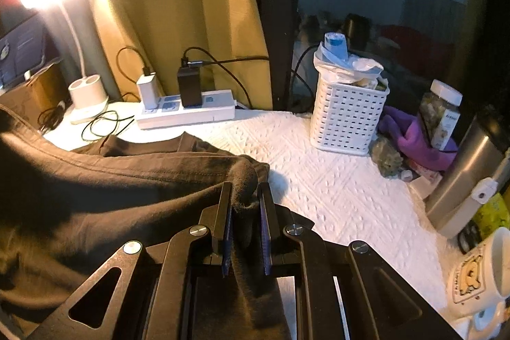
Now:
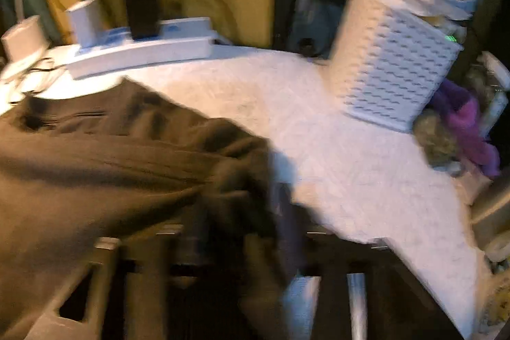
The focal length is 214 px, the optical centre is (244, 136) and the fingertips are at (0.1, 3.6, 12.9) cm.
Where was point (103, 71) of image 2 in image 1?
[164, 126]
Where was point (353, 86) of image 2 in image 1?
[318, 131]
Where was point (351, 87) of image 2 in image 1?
[318, 132]
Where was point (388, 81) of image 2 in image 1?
[339, 125]
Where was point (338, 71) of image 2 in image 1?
[313, 121]
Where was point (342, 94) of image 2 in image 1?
[315, 137]
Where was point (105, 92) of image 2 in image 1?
[171, 140]
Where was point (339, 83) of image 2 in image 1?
[313, 129]
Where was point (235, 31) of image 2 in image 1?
[248, 99]
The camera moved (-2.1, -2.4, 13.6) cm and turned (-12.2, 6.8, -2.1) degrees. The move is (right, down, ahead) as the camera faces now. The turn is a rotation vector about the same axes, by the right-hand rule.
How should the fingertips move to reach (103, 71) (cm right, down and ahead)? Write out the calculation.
Same point in image 1: (164, 126)
Lens distortion: too large to triangulate
Depth by eye ≈ 19.8 cm
Right of the camera ≈ -16.2 cm
Down from the camera ≈ -7.4 cm
From the fingertips = (right, down, depth) - fingertips = (-16.2, -7.4, 19.8) - (0.1, 3.6, 12.9) = (-16.3, -11.0, 6.9) cm
Between the fingers? no
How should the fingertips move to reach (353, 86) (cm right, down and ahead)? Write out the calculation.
Same point in image 1: (318, 131)
Lens distortion: too large to triangulate
Depth by eye ≈ 16.6 cm
Right of the camera ≈ 9.6 cm
Down from the camera ≈ -4.4 cm
From the fingertips = (right, down, depth) - fingertips = (9.6, -4.4, 16.6) - (0.1, 3.6, 12.9) = (9.5, -8.0, 3.7) cm
Between the fingers? no
